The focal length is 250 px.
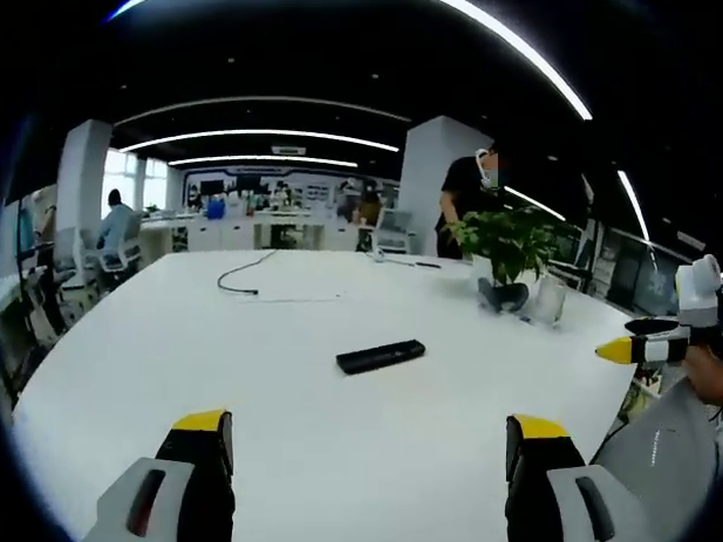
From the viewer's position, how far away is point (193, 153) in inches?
149.34

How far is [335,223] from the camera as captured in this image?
2.86m

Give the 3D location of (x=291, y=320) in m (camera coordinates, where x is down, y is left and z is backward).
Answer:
(0.094, 0.138, -0.465)

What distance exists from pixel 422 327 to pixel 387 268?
47.7 centimetres

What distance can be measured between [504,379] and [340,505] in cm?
31.6

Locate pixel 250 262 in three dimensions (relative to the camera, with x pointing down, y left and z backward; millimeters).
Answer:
(-36, 410, -853)

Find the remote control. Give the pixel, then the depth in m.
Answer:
[381,356], 0.356 m

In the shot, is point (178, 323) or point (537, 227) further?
point (537, 227)

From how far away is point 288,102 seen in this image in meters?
3.10

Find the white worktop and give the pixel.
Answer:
[161, 343]

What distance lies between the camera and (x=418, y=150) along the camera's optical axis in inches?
133.16

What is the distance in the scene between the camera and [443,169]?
9.427ft

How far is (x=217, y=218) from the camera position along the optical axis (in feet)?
9.42

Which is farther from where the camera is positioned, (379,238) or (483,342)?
(379,238)

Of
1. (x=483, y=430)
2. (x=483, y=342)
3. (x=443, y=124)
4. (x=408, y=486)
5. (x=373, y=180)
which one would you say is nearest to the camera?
(x=408, y=486)

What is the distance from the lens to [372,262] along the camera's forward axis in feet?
3.39

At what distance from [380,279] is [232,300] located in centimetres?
46.1

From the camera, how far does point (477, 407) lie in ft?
0.88

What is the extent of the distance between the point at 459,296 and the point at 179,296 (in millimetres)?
794
